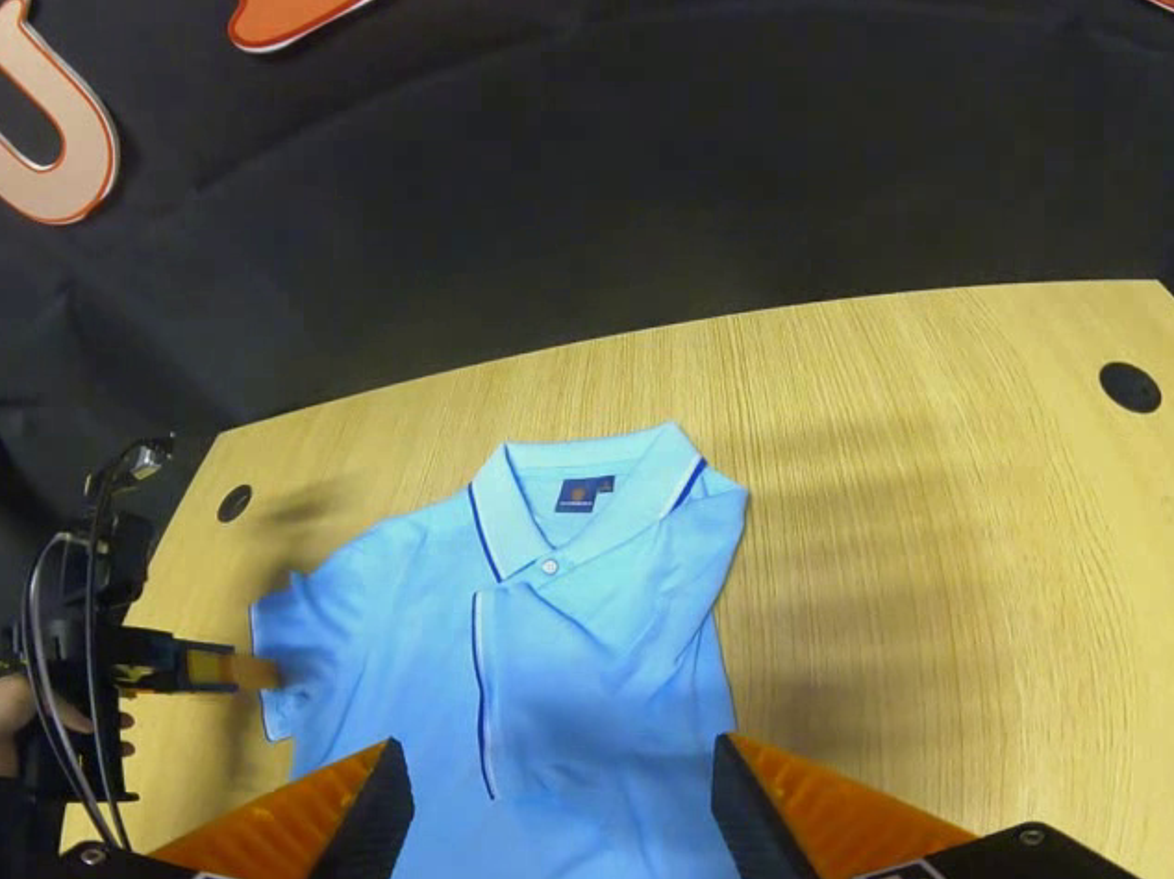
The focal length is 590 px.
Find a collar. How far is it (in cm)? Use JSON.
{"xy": [660, 478], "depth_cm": 39.0}
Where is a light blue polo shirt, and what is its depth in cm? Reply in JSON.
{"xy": [495, 635], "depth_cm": 36.6}
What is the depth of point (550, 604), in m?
0.36
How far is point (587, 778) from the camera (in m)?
0.28
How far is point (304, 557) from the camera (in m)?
0.50
